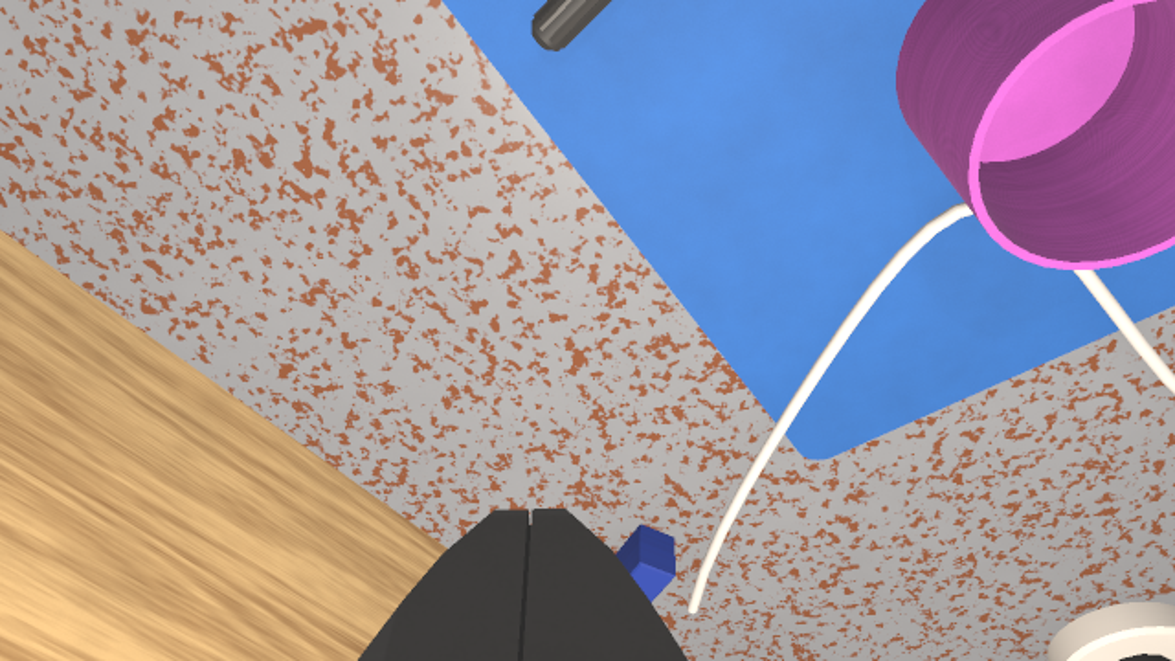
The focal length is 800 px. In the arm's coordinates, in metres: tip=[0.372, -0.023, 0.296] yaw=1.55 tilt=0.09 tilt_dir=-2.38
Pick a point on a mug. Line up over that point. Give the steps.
Mug: at (1056, 125)
Going straight down, the gripper lands at: (601, 59)
Error right in the image: about 0.183 m
Error up in the image: about -0.026 m
Image right, in the arm's axes = (cos(yaw), sin(yaw)) = (cos(1.55), sin(1.55)) = (0.021, 1.000)
Image up, in the arm's axes = (-sin(yaw), cos(yaw)) = (-1.000, 0.021)
Move = error right * image right + error up * image up = 0.183 * (0.021, 1.000) + (-0.026) * (-1.000, 0.021) = (0.030, 0.182) m
New position = tip + move = (0.372, -0.023) + (0.030, 0.182) = (0.402, 0.159) m
Distance to move = sqrt(0.030^2 + 0.182^2) = 0.184 m
Lined up already (within 0.02 m)? 0.184 >= 0.02, so no
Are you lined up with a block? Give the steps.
Block: at (649, 559)
Going straight down, the gripper lands at: (601, 59)
Error right in the image: about 0.025 m
Error up in the image: about -0.274 m
Image right, in the arm's axes = (cos(yaw), sin(yaw)) = (cos(1.55), sin(1.55)) = (0.021, 1.000)
Image up, in the arm's axes = (-sin(yaw), cos(yaw)) = (-1.000, 0.021)
Move = error right * image right + error up * image up = 0.025 * (0.021, 1.000) + (-0.274) * (-1.000, 0.021) = (0.275, 0.019) m
New position = tip + move = (0.372, -0.023) + (0.275, 0.019) = (0.647, -0.004) m
Distance to move = sqrt(0.275^2 + 0.019^2) = 0.276 m
Lined up (within 0.02 m)? 0.276 >= 0.02, so no
